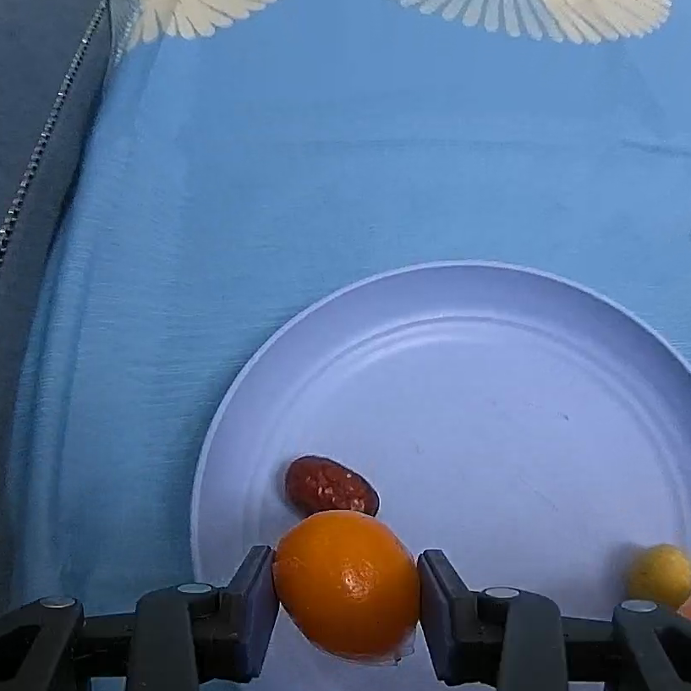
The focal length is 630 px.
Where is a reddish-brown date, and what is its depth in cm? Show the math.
Location: (327, 484)
Edges: (283, 487), (370, 484)
Apparent size = √((370 − 283)² + (487 − 484)²) = 87 px
Real size ≈ 3.0 cm
Depth = focal length × real size / apparent size = 630 × 3.0 / 87 = 21.7 cm
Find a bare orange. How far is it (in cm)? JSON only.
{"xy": [350, 579], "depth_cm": 12.9}
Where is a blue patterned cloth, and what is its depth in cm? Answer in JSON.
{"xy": [370, 166], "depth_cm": 30.3}
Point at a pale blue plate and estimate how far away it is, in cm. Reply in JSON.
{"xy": [540, 320], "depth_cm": 24.4}
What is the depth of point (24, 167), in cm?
25.3
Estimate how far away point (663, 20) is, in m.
0.370
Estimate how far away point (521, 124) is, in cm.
31.8
